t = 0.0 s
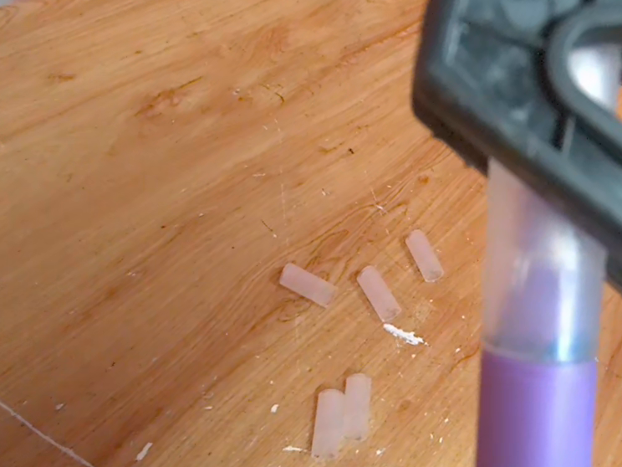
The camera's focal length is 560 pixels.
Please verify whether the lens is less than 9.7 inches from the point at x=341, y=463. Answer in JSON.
{"answer": false}

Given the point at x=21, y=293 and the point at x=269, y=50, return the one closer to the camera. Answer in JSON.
{"answer": "point at x=21, y=293"}

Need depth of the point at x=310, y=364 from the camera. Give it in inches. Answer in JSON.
{"answer_in": 15.0}

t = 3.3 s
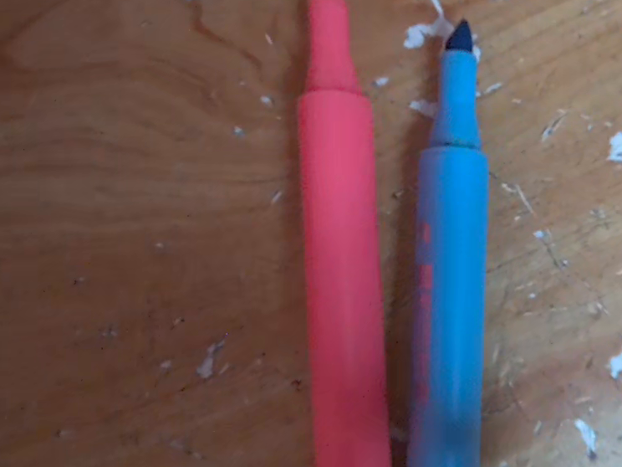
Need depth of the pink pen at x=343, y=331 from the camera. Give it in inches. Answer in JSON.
{"answer_in": 4.7}

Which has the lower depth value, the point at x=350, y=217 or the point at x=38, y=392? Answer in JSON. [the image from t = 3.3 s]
{"answer": "point at x=350, y=217"}

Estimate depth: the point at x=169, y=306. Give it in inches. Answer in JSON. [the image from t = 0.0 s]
{"answer_in": 16.1}

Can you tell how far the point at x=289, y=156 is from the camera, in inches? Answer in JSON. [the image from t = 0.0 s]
{"answer_in": 18.9}

